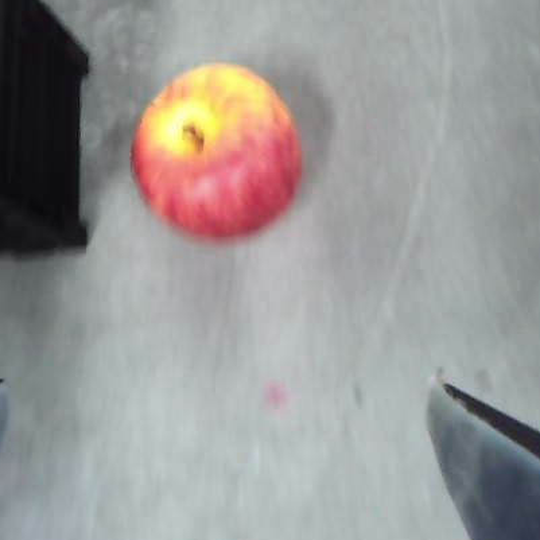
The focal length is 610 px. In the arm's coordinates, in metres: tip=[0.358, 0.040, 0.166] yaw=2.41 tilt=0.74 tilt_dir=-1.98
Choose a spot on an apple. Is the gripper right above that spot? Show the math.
Apple: pixel (217, 150)
Spot straight below the gripper: (316, 440)
Gap right in the picture ≈ -0.028 m
Gap up in the picture ≈ 0.112 m
Picture right, in the arm's axes = (cos(yaw), sin(yaw)) = (cos(2.41), sin(2.41)) = (-0.744, 0.668)
Picture up, in the arm's axes = (-sin(yaw), cos(yaw)) = (-0.668, -0.744)
Move = gap right × picture right + gap up × picture up = -0.028 × (-0.744, 0.668) + 0.112 × (-0.668, -0.744) = (-0.054, -0.102) m
Target = tip + move = (0.358, 0.040) + (-0.054, -0.102) = (0.304, -0.062) m
Distance to move = √((-0.054)² + (-0.102)²) = 0.115 m
Lined up (within 0.02 m)? 0.115 ≥ 0.02, so no
